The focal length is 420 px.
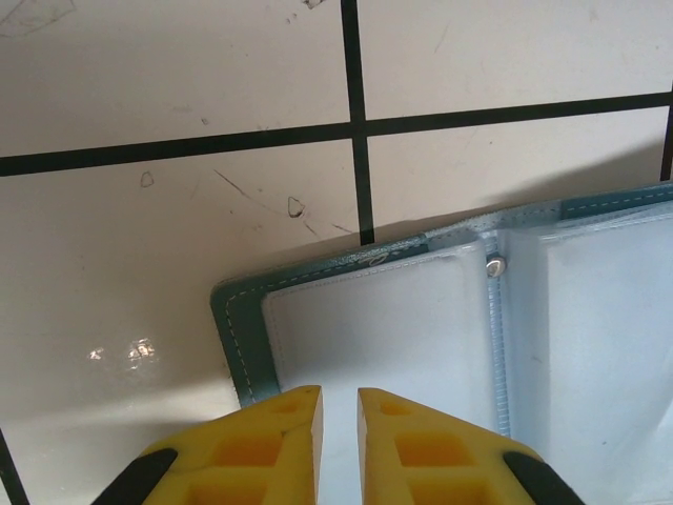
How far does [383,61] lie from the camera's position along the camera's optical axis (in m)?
0.101

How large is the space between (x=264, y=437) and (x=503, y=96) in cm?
10.2

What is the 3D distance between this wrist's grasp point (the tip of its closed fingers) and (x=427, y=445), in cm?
2.8

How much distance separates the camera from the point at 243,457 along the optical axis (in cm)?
7.2

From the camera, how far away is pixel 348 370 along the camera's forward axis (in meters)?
0.117

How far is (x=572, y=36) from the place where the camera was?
0.365 feet

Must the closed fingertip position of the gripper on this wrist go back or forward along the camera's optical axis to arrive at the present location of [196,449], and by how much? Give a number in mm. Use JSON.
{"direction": "back", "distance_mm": 30}

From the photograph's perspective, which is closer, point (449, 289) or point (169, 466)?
point (169, 466)

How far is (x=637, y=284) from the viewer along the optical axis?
0.114 m

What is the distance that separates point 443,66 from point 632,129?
0.065 metres

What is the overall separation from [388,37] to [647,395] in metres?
0.131

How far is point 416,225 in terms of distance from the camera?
0.115 metres

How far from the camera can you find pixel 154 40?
0.089m

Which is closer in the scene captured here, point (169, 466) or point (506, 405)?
point (169, 466)

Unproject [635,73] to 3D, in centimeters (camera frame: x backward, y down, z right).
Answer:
(-11.9, -5.2, 8.7)

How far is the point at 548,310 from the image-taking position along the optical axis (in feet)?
0.368

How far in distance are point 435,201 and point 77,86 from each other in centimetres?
8.9

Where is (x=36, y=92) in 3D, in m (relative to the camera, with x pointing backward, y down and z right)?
(-0.086, -0.034, -0.062)

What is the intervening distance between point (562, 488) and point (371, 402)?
0.035 metres

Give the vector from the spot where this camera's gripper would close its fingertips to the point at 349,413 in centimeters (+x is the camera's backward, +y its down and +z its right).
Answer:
(-2.6, 1.2, 0.3)

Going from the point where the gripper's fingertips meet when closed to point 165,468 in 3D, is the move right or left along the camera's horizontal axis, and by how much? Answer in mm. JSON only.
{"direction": "left", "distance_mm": 26}

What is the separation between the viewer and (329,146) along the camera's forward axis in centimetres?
10.3

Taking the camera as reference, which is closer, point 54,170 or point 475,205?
point 54,170

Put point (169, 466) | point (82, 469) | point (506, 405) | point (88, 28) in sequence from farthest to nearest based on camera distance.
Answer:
1. point (506, 405)
2. point (82, 469)
3. point (88, 28)
4. point (169, 466)

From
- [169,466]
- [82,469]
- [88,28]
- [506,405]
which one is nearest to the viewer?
[169,466]

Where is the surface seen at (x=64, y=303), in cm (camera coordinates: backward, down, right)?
(-9.8, 1.2, -6.4)
